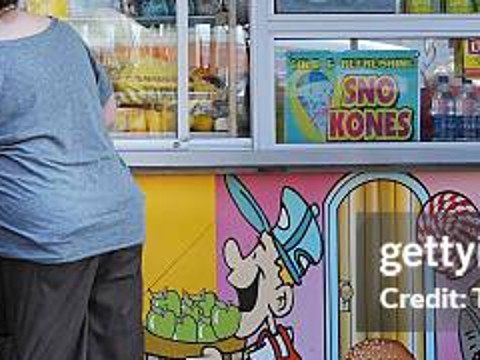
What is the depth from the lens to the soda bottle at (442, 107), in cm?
561.7
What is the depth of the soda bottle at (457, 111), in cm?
562.5
